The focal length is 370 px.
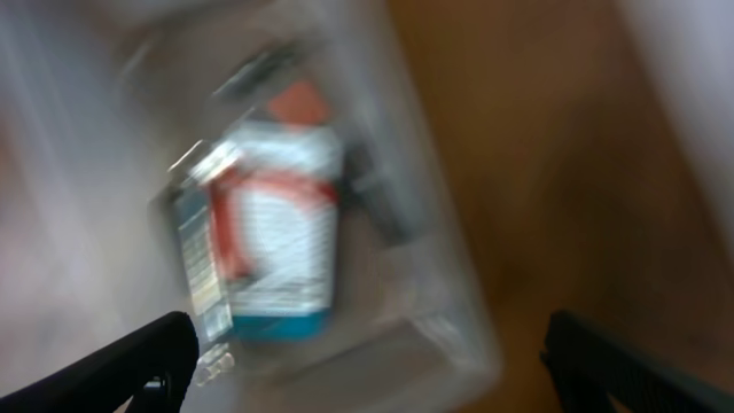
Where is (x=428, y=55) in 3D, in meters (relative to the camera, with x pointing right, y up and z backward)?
(0.054, 0.125, -0.311)

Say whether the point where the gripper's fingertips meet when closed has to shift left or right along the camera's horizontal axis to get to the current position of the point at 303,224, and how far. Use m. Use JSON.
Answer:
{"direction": "left", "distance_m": 0.044}

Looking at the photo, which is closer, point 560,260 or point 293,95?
point 293,95

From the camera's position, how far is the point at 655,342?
0.336 m

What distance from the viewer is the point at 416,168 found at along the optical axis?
312 millimetres

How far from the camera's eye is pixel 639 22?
1.083 ft

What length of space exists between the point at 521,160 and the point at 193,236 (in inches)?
11.01

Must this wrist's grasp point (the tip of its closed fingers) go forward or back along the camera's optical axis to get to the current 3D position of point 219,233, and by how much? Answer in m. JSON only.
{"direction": "forward", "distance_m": 0.182}

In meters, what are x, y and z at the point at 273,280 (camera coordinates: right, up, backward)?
(-0.065, -0.055, -0.270)

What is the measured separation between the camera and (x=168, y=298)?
11.49 inches

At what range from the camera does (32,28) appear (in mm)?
280

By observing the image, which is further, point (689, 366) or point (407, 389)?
point (689, 366)

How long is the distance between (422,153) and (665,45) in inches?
9.67

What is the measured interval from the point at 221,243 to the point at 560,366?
241 millimetres

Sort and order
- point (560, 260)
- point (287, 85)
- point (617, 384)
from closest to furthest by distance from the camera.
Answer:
1. point (617, 384)
2. point (287, 85)
3. point (560, 260)

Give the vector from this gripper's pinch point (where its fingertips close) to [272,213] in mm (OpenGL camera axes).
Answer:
(-66, 28, -175)

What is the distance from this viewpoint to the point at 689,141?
1.103ft

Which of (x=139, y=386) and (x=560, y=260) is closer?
(x=139, y=386)

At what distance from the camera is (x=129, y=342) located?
7.3 cm

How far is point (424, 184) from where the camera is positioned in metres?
0.312

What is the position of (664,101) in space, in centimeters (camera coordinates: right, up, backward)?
(27.3, 9.4, -33.4)

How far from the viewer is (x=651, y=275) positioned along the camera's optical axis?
334 millimetres

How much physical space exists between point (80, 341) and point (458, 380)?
30.5 cm

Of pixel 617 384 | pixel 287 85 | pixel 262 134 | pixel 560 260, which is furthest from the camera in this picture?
pixel 560 260

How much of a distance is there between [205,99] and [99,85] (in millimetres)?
81

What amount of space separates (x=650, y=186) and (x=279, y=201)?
32.7 cm

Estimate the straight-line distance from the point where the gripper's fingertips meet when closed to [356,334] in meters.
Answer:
0.225
